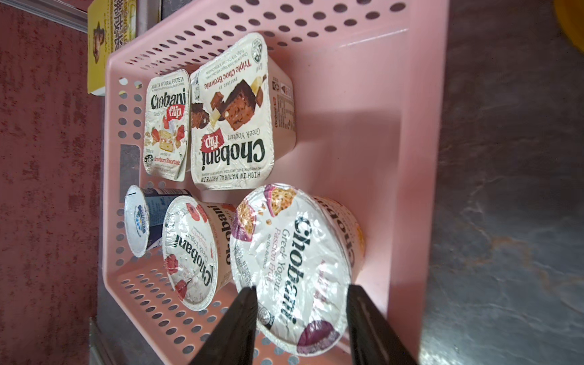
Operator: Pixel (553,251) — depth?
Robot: 109 millimeters.
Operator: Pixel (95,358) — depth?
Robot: 623 millimeters.
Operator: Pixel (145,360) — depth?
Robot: 429 millimeters.
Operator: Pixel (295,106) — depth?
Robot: 198 millimeters.
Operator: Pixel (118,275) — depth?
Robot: 291 millimeters.
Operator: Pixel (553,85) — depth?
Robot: 105 millimeters.
